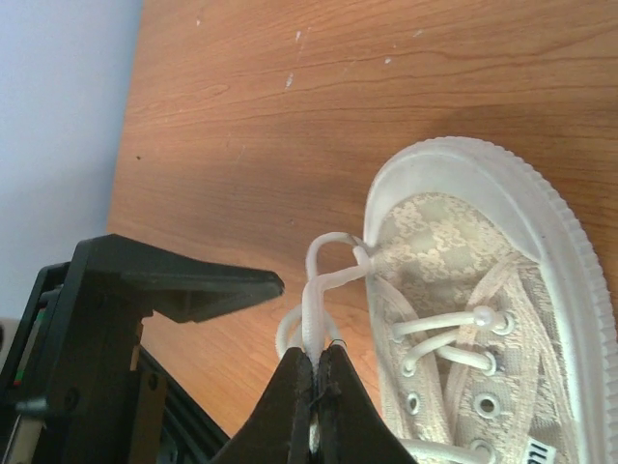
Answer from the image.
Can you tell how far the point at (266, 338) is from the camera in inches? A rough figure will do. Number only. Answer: 12
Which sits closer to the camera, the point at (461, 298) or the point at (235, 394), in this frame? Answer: point at (461, 298)
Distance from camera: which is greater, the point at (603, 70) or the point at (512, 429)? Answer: point at (603, 70)
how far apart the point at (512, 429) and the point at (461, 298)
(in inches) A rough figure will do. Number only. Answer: 2
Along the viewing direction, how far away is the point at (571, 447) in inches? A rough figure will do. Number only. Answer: 5
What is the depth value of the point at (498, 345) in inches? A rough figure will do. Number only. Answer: 6
